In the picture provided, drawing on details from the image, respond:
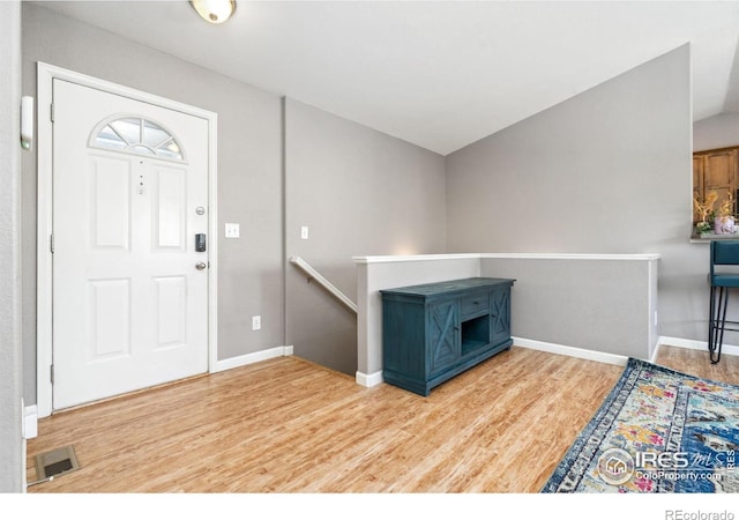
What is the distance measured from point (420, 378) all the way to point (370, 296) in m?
0.66

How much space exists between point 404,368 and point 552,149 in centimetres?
333

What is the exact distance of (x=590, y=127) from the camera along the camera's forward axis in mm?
3938

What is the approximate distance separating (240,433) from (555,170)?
13.9ft

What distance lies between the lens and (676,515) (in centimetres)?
103

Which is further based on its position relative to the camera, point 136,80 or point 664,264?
point 664,264

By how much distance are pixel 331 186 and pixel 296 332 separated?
151 cm

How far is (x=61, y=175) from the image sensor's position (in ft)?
7.03

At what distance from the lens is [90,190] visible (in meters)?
2.25

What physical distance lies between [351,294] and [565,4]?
10.2 feet

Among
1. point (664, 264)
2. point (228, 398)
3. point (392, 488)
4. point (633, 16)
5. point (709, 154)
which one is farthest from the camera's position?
point (709, 154)

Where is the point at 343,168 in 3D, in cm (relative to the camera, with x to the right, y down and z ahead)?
(-28, -98, 376)

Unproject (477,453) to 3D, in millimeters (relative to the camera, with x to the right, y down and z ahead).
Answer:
(526, 942, 1709)

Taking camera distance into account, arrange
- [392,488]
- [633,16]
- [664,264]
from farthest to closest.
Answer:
1. [664,264]
2. [633,16]
3. [392,488]

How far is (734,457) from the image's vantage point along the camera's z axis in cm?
166

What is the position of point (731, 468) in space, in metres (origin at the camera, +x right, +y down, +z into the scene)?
(1.63, 0.94, 1.58)

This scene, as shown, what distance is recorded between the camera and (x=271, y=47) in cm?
264

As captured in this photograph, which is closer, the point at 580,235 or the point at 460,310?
the point at 460,310

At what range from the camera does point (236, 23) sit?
2377mm

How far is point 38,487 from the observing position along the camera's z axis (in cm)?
147

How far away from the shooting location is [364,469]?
1.58 meters

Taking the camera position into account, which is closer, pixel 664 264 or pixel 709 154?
pixel 664 264

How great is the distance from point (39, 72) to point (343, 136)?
2.38 metres
